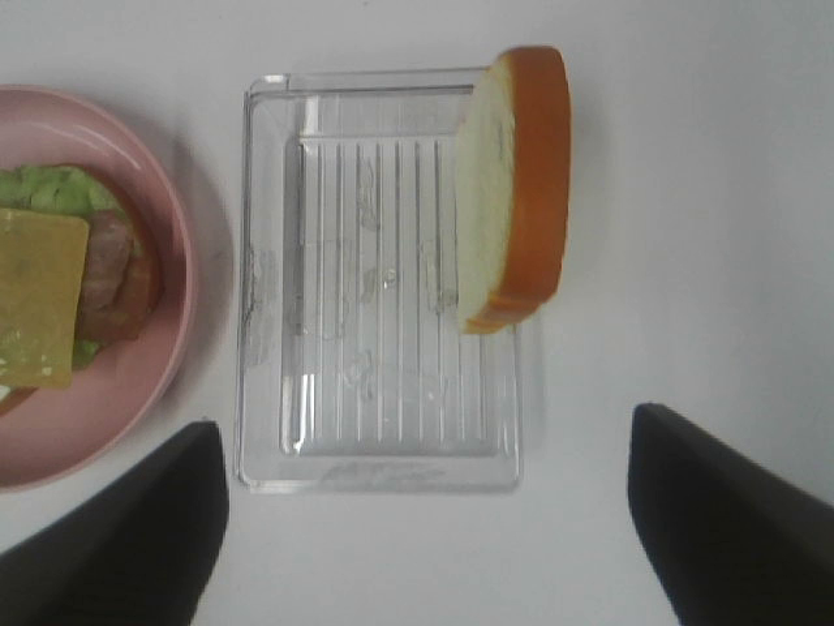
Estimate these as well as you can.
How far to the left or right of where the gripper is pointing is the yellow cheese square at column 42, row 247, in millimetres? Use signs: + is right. -180
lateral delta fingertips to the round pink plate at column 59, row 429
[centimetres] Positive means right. -18.4
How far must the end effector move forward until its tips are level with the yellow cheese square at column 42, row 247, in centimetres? 21.2
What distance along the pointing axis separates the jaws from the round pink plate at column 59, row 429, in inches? 7.9
